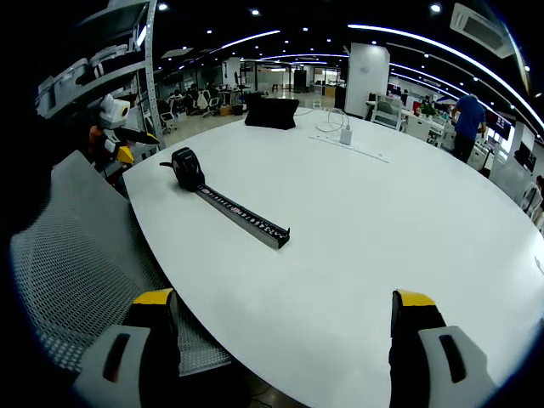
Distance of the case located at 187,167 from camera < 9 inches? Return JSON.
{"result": false}
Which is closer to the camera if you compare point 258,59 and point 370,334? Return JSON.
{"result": "point 370,334"}
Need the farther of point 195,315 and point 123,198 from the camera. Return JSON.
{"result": "point 123,198"}
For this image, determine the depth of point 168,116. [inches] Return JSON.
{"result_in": 133.4}
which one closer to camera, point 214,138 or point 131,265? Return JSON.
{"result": "point 131,265"}
